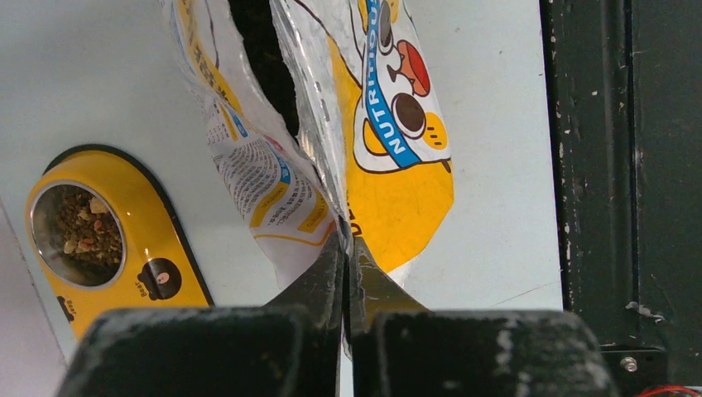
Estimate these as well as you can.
Let me know the depth of the spot at x=515, y=147. Give it in cm. No need to be exact.

about 34 centimeters

Going by depth from the camera, is the spot at x=245, y=207 the nearer one relative to the spot at x=625, y=213? Yes or no?

yes

Let me know the depth of the spot at x=660, y=318. Give it in cm. No need to be exact.

about 35 centimeters

Depth comparison between the spot at x=454, y=27 and the spot at x=92, y=26: which is farther?

the spot at x=92, y=26

what is distance of the spot at x=77, y=198 to the camera
Give it in cm. No need to be exact.

about 44 centimeters

Measure the spot at x=515, y=147 to the spot at x=454, y=27, straight line. Give it in cm. No need to be exact.

about 13 centimeters

